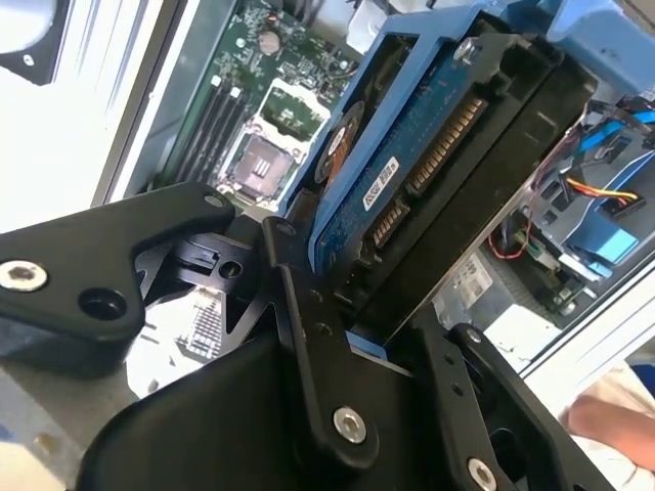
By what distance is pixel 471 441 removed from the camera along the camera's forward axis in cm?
7.6

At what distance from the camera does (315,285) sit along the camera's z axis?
0.097 metres

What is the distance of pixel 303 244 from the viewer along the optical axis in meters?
0.115

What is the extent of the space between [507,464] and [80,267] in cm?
10.1

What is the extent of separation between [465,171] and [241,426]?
69 millimetres

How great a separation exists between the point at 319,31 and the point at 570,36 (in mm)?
377

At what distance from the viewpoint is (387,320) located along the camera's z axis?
0.356 feet

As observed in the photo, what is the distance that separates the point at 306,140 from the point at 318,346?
1.285 feet

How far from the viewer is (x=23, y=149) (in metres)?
0.480

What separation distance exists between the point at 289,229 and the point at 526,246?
0.373m

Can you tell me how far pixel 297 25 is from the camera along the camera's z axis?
0.395 meters

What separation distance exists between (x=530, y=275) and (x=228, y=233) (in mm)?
399

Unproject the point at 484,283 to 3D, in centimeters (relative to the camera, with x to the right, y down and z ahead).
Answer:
(16.1, 4.1, 41.0)

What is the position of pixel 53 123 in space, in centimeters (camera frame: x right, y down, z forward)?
(-31.5, -13.9, 46.4)

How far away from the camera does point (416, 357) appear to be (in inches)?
3.96

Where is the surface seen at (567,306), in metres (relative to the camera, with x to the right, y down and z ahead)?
(0.231, 0.060, 0.385)

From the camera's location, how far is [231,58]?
16.00 inches

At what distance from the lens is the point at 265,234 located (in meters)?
0.111

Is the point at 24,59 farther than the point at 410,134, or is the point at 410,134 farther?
the point at 24,59

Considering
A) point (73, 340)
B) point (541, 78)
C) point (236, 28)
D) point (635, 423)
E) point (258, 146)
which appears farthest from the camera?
point (635, 423)

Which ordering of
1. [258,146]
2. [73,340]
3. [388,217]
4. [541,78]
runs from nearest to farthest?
[73,340] → [541,78] → [388,217] → [258,146]

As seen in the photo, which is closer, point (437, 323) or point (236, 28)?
point (437, 323)
